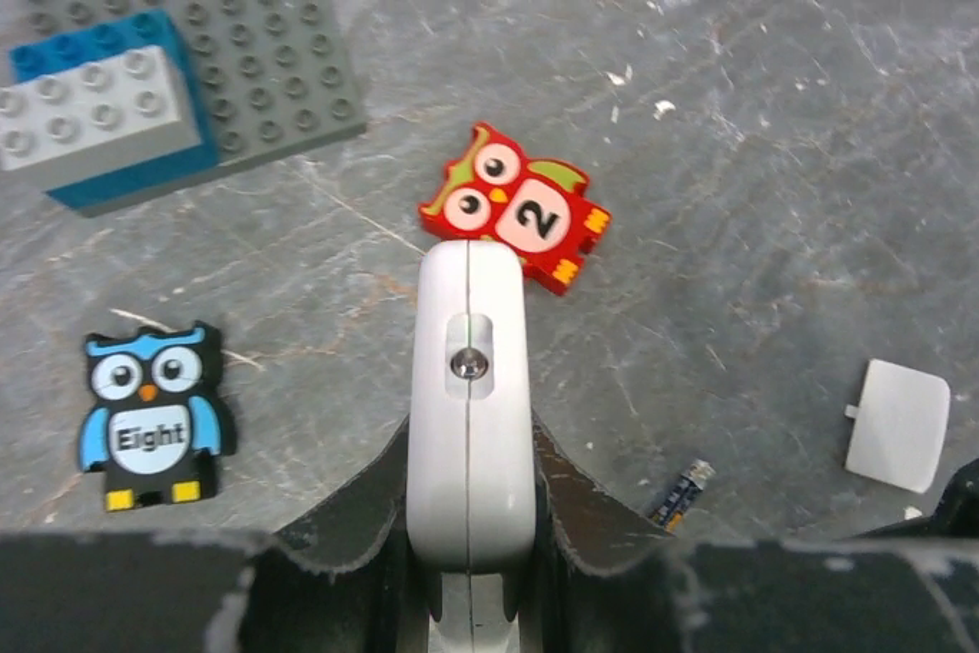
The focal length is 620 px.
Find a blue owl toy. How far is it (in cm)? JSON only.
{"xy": [156, 433], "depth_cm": 23.3}
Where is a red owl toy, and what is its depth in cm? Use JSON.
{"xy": [511, 201], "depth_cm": 25.1}
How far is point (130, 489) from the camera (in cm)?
23.0
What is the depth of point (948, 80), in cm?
28.4
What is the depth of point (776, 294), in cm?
26.6
